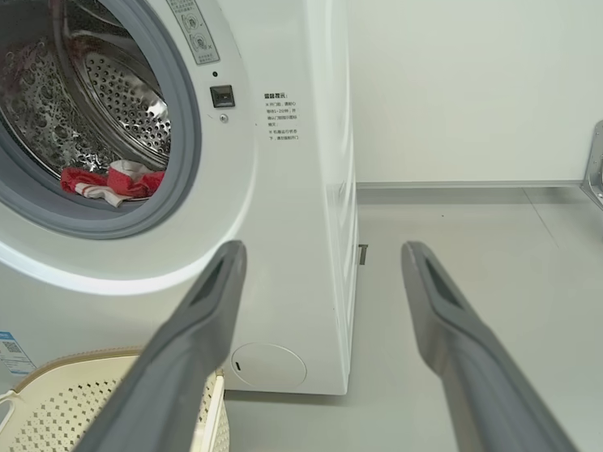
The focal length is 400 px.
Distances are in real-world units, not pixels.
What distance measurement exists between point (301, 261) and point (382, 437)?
0.290 m

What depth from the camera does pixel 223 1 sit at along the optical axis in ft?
1.083

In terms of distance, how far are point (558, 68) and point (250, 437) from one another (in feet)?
3.025

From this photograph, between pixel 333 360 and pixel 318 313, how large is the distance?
0.086 metres

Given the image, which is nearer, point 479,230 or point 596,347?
point 596,347

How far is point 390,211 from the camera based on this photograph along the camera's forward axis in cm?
107.9

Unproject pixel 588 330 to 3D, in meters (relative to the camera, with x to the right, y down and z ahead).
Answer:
(0.491, 0.178, 0.662)

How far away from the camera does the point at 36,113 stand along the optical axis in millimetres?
691

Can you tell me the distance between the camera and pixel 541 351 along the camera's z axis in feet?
2.088

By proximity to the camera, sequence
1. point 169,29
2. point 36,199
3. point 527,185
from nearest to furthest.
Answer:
1. point 169,29
2. point 36,199
3. point 527,185

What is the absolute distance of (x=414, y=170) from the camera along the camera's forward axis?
1.014 metres

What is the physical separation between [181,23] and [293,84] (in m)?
0.113

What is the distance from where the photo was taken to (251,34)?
34.0 cm

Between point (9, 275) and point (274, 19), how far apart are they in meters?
0.479

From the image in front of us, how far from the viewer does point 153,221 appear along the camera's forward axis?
469 millimetres

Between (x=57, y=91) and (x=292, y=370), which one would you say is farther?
(x=57, y=91)

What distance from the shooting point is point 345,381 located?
22.20 inches

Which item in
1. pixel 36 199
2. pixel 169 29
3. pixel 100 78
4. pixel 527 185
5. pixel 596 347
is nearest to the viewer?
pixel 169 29

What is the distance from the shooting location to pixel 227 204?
1.469 ft

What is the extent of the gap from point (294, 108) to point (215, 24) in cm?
9.7

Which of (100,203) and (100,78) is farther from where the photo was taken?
(100,78)

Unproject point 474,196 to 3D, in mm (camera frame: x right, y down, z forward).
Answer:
(477, -84, 1103)

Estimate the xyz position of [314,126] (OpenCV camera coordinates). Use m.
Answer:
(0.011, -0.092, 0.373)
